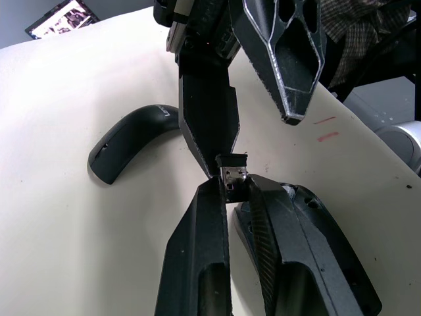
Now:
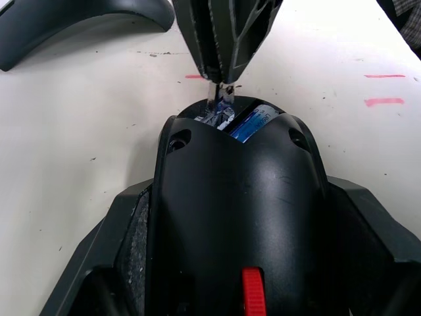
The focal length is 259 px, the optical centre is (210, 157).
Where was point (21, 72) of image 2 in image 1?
[119, 182]
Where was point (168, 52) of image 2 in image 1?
hidden
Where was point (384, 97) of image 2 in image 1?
[327, 134]
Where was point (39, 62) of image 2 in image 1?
[126, 172]
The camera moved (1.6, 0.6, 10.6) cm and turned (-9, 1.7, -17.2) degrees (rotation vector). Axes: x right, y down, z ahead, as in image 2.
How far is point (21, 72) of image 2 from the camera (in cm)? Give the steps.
Match in image 1: (119, 182)
Lens distortion: too large to triangulate
Estimated depth ~ 15.2 cm
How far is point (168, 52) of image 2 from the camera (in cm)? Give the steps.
Match in image 1: hidden, so can't triangulate
Estimated depth ~ 16.0 cm
